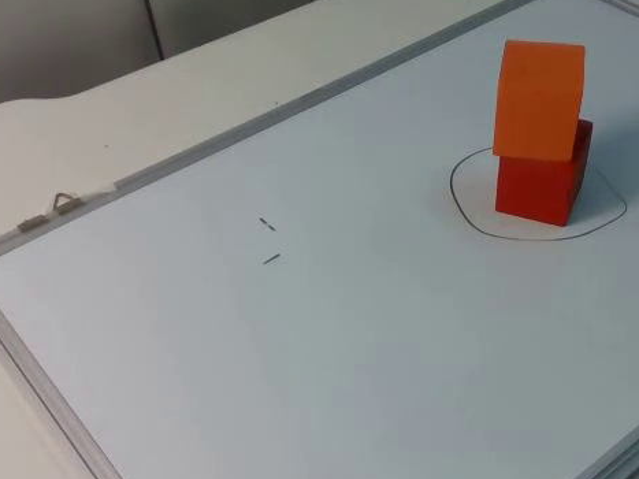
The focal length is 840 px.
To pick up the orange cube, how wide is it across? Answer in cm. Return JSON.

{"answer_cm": 4.9}

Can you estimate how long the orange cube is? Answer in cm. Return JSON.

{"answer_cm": 6.9}

